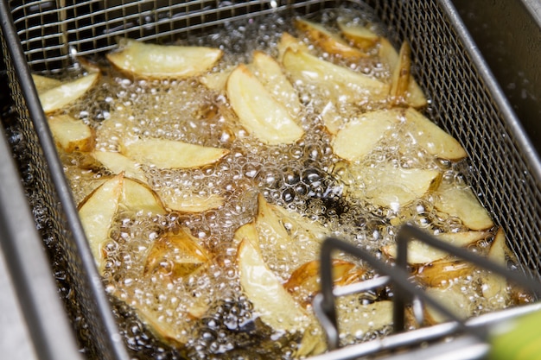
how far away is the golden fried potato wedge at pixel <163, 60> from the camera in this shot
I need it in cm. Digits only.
84.6
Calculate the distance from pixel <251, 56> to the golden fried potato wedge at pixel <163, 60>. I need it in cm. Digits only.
6.8
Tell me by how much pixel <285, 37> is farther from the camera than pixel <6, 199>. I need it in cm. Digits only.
23.5
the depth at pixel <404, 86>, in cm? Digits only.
83.4
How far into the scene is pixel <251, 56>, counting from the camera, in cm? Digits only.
86.8
